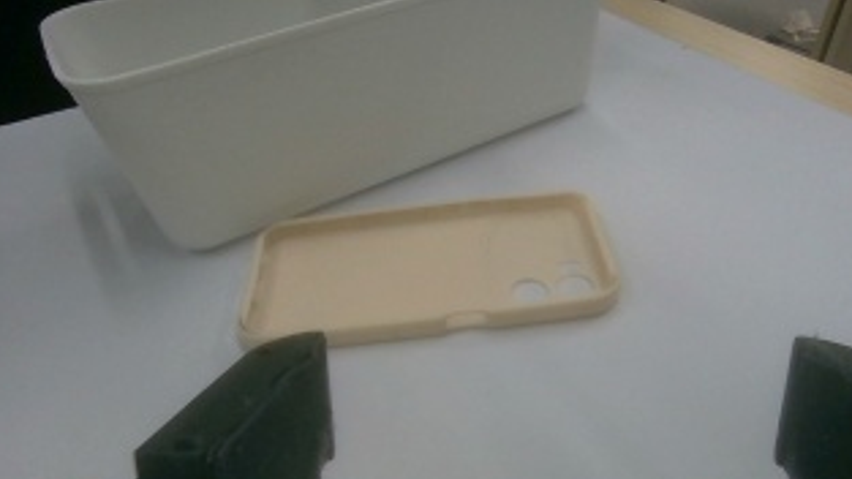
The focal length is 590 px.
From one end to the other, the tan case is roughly 17.2 centimeters.
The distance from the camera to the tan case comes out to 28.3 centimeters.
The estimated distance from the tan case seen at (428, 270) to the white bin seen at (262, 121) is 10.1 centimeters.
